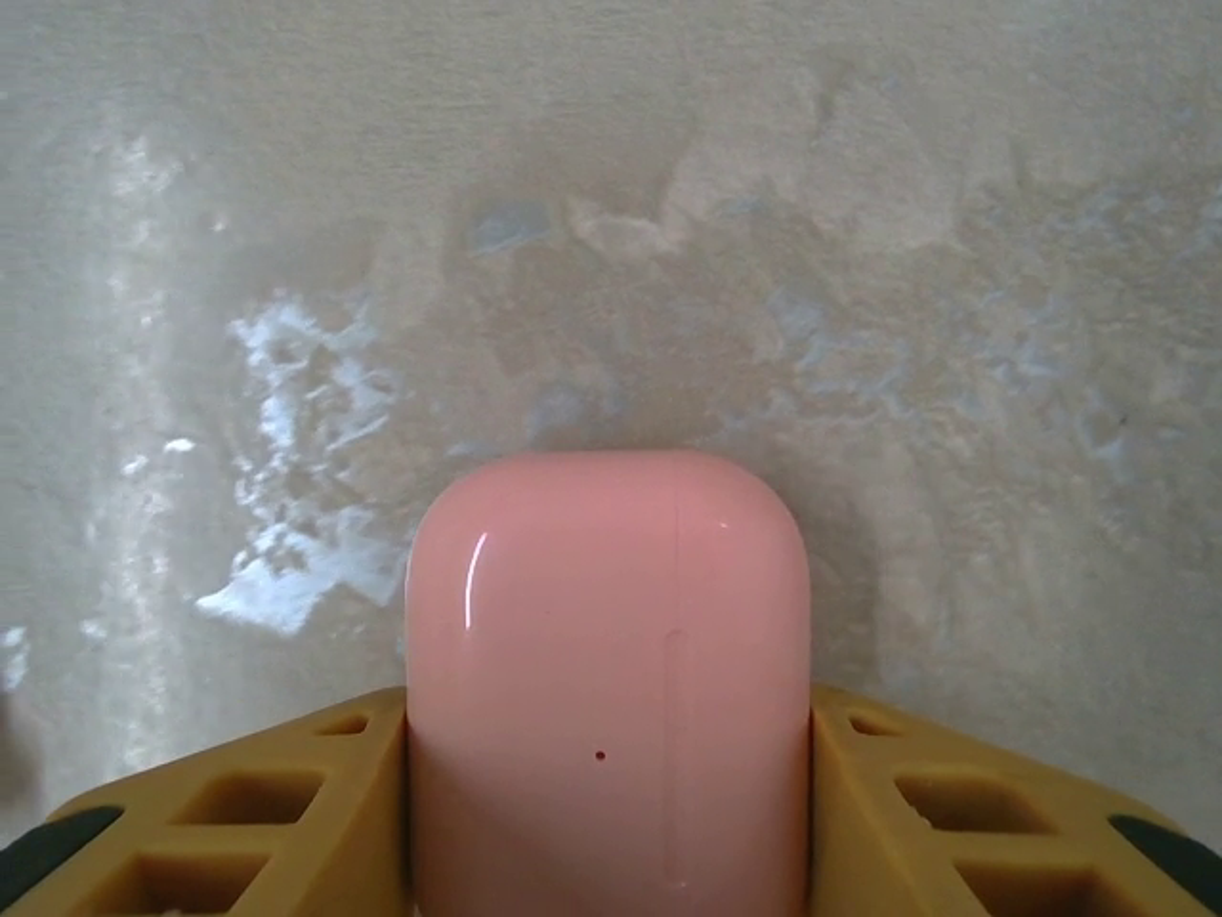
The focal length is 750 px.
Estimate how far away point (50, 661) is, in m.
0.099
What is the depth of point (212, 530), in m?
0.099
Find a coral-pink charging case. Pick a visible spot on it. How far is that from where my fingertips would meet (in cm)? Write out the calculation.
Where the fingertips would meet: at (612, 725), depth ~ 9.4 cm
Coral-pink charging case: at (608, 610), depth ~ 7.7 cm
Forward = object depth - fingertip depth = 7.7 - 9.4 = -1.7 cm
Right of the fingertips ~ -0.1 cm
Down from the fingertips ~ -1.8 cm
Total distance = sqrt(forward**2 + right**2 + down**2) = sqrt((-1.7)**2 + (-0.1)**2 + (-1.8)**2) = 2.5 cm
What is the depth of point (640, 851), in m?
0.076
